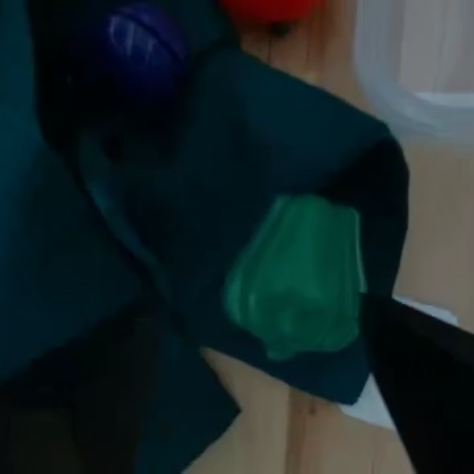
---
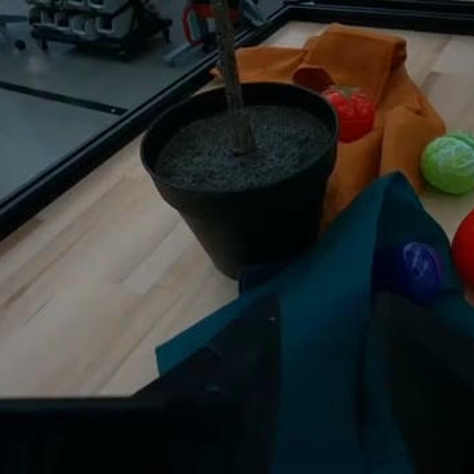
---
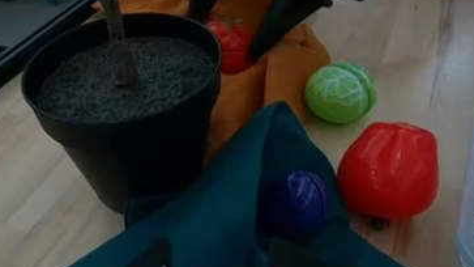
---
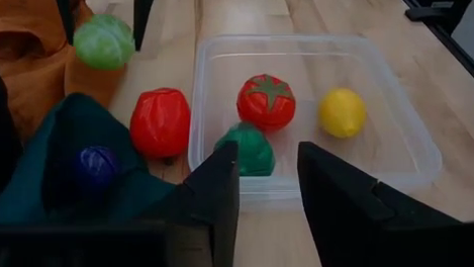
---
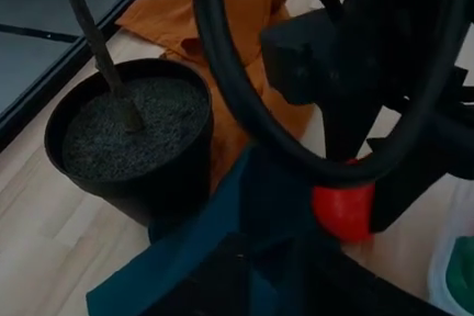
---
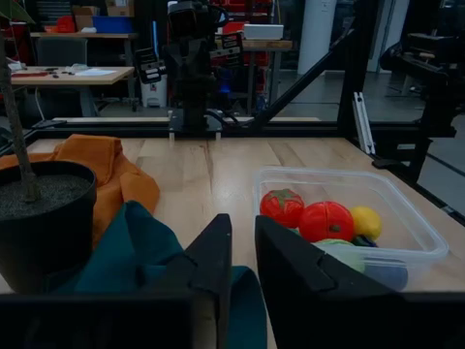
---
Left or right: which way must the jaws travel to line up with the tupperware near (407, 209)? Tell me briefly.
My answer: right.
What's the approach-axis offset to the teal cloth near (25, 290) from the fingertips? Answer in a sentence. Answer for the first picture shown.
It's 1.3 inches.
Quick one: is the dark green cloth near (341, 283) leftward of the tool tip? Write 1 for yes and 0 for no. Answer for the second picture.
0
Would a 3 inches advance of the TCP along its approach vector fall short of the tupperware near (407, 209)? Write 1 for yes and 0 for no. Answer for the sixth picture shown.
1
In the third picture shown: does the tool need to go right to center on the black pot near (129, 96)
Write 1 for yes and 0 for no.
0
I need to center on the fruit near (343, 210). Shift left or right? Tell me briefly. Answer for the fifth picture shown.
Right!
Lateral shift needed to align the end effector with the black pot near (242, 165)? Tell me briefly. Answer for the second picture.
1.6 inches to the left.
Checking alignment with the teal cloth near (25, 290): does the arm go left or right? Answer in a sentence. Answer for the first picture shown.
I'd say left.
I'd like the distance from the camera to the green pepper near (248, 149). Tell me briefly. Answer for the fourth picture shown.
Somewhere near 9.8 inches.
